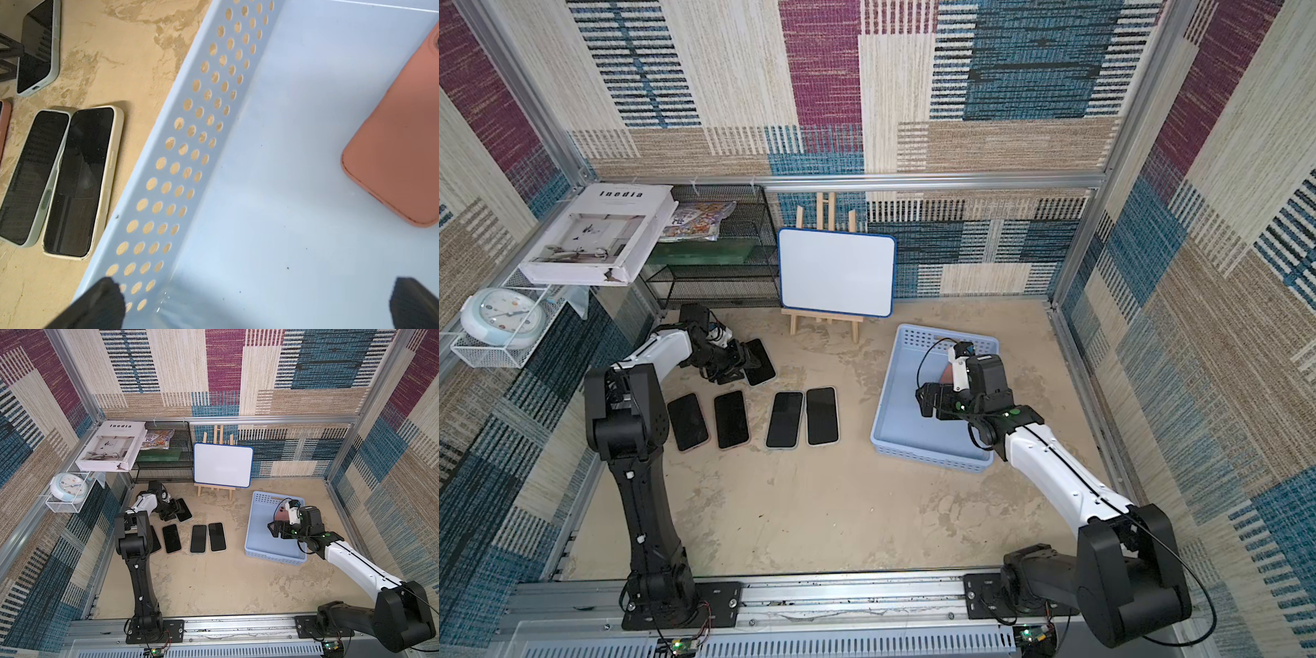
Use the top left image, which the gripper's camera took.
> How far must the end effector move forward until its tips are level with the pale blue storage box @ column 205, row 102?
That'd be 0.154 metres.
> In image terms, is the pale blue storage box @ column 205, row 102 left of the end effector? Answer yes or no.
Yes
